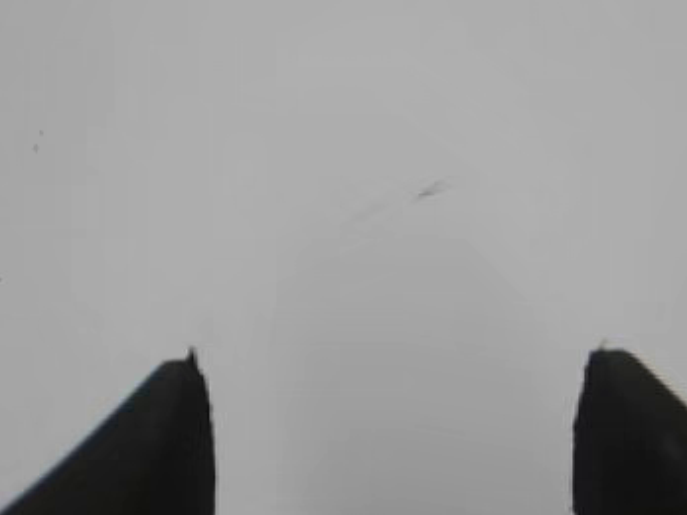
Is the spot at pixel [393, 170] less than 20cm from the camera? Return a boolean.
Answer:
false
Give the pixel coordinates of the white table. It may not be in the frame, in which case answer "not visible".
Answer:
[265, 93]
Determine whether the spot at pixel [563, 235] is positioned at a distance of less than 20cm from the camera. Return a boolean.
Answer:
false
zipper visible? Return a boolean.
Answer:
false
